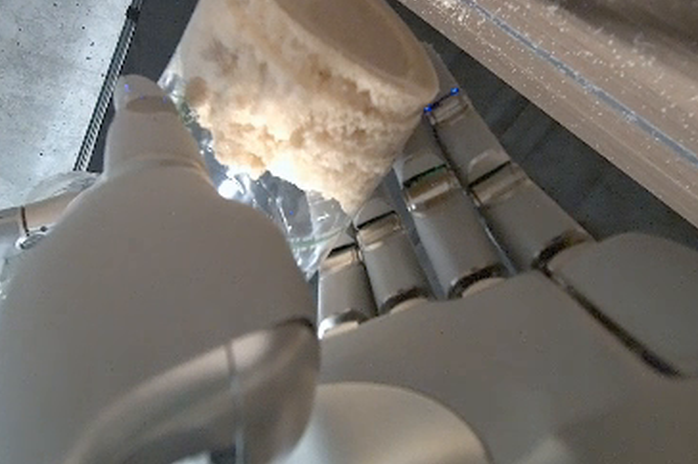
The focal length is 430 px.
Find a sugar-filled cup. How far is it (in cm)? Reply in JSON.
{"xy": [302, 66], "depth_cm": 9.4}
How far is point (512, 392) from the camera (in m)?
0.06
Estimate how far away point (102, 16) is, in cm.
76.7
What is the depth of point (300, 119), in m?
0.10
